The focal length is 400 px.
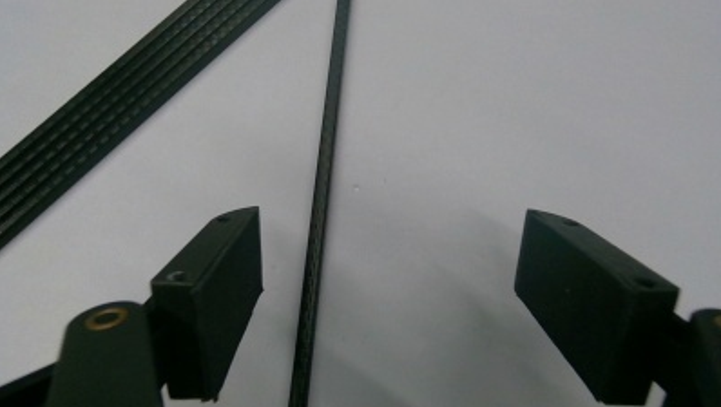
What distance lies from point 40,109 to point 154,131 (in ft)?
0.156

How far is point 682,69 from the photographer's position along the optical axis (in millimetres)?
161

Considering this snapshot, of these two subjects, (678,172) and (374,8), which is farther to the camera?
(374,8)

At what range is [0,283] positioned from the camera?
4.64 inches

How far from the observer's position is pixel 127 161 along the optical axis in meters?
0.138

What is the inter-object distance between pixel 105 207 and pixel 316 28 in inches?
4.30

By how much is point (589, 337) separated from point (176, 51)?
0.167m

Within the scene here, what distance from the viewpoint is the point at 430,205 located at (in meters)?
0.132

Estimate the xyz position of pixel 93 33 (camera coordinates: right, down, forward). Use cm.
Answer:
(-11.5, -7.3, 16.5)

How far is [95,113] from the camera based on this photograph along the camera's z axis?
14.2 centimetres

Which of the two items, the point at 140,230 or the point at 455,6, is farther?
the point at 455,6

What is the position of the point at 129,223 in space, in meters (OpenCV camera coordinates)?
(-0.076, 0.007, 0.127)

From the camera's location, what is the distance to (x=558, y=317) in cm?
8.1

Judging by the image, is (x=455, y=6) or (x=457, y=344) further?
(x=455, y=6)

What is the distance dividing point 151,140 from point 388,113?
88 millimetres

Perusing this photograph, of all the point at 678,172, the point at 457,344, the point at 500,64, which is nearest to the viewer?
the point at 457,344

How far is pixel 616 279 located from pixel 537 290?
0.077 ft

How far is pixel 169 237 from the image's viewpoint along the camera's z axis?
0.411ft

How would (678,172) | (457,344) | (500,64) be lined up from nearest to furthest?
(457,344)
(678,172)
(500,64)

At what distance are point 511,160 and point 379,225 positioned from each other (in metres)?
0.054

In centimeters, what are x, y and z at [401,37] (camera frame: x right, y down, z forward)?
(1.7, -7.1, 16.7)

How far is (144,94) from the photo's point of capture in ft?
0.478

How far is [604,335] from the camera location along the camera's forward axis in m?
0.069
